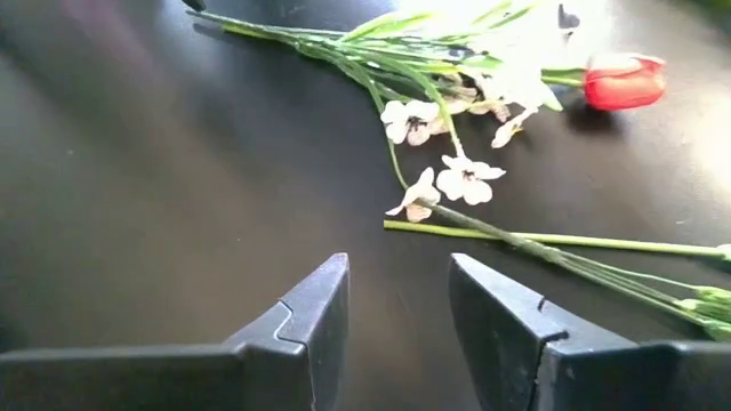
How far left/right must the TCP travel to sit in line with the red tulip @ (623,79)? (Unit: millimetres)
149 mm right.
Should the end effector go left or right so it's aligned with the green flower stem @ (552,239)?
Right.
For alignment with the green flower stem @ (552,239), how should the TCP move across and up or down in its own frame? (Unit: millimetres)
95 mm right and 38 mm down.
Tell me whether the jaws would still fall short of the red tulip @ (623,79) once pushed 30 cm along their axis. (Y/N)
N.
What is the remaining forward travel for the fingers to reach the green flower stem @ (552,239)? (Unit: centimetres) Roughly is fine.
About 10 cm.
